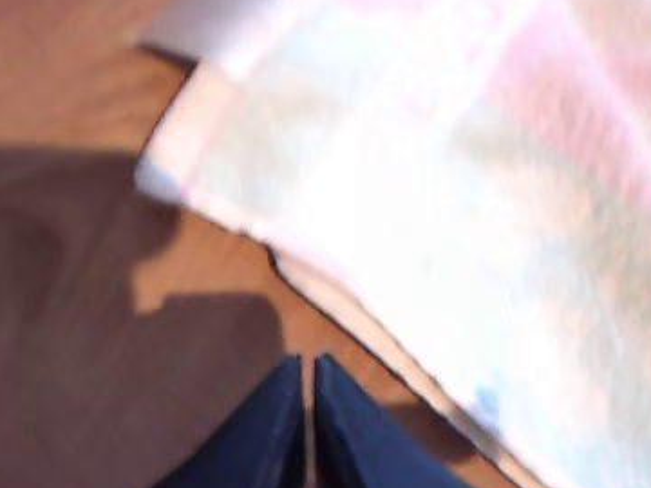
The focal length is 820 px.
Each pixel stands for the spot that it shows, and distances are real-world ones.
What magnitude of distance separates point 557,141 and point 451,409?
89 mm

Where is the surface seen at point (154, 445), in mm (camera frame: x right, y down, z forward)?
(-44, 51, 209)

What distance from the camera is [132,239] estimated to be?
0.22 m

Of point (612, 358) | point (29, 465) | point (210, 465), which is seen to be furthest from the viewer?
point (612, 358)

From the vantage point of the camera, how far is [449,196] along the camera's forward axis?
0.23 metres

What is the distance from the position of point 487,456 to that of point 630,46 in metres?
0.14

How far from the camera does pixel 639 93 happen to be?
0.26 metres

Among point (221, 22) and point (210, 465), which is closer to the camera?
point (210, 465)

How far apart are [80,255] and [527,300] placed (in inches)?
4.85

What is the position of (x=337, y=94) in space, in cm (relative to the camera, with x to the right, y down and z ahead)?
(0.3, -4.3, 23.6)

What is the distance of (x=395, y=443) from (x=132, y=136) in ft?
0.50

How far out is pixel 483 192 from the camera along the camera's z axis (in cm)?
23.8

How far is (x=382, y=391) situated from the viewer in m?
0.22

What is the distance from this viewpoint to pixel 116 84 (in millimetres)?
232

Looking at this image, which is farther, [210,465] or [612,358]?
[612,358]

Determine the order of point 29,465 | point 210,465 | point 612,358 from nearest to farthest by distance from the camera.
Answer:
point 210,465 < point 29,465 < point 612,358

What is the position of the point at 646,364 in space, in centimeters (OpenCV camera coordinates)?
(8.8, 3.3, 23.2)

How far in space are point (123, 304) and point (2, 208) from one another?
4.2cm

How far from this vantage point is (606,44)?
0.26 meters

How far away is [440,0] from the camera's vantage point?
0.26 metres

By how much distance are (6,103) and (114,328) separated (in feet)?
0.23

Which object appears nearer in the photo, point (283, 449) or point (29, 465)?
point (283, 449)

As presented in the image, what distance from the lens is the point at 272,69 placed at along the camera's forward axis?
0.23m
